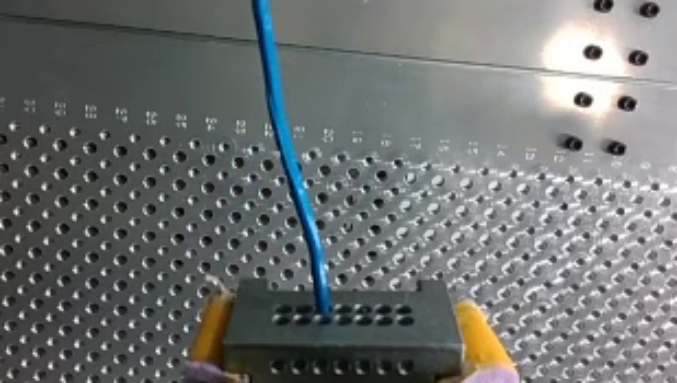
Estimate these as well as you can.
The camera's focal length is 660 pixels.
Q1. Kindly provide the distance between pixel [526, 259] and pixel [79, 314]. In mm, please. Tell me briefly.
A1. Estimated: 330 mm.

Q2. Depth reading at pixel [27, 16] (mm)? Tell me briefly.
A2. Maybe 429 mm.

Q3. Where along the depth axis is pixel [79, 314], counting from the camera (mm)? Tell me briefly.
A3. 484 mm.

Q4. What's the z-distance of pixel [211, 230] from the camera (mm)? Tell me briefly.
A4. About 468 mm from the camera.

Q5. what is distance of pixel [71, 248] to the camera
In mm, please. Tell me briefly.
A5. The camera is 470 mm from pixel [71, 248].

Q6. Quick check: how far is pixel [71, 248] from pixel [211, 230] (mm)? Tell me briefly.
A6. I'd say 101 mm.

Q7. Pixel [526, 259] is how far from the camera (mm)? Tell me briefly.
A7. Estimated at 478 mm.

Q8. What distance separates pixel [443, 97] from the camera (mm)? Tell me briefly.
A8. It's roughly 445 mm from the lens.

